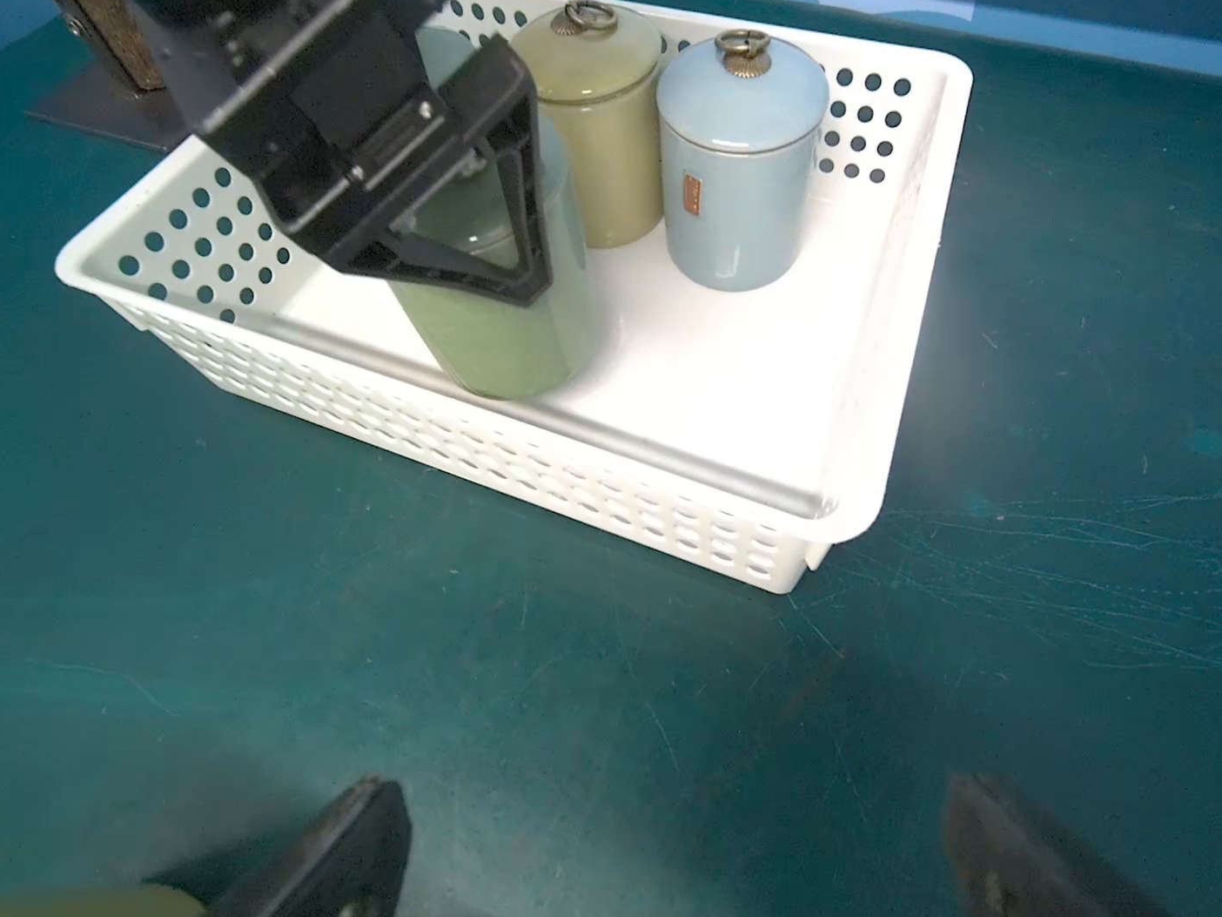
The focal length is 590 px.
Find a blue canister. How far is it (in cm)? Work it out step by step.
Location: (743, 91)
Edge pixels: (661, 145), (810, 174)
Span in the image = sqrt((810 - 661)^2 + (174 - 145)^2) = 152 px
Real span ≈ 7.3 cm
Depth = focal length * real span / span in the image = 590 * 7.3 / 152 = 28.3 cm
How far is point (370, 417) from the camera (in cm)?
26.5
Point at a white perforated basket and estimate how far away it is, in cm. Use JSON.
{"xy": [714, 442], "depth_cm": 29.3}
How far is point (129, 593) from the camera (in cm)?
26.2
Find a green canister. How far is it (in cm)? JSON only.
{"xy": [587, 47], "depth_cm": 28.3}
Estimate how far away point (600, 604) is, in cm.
25.7
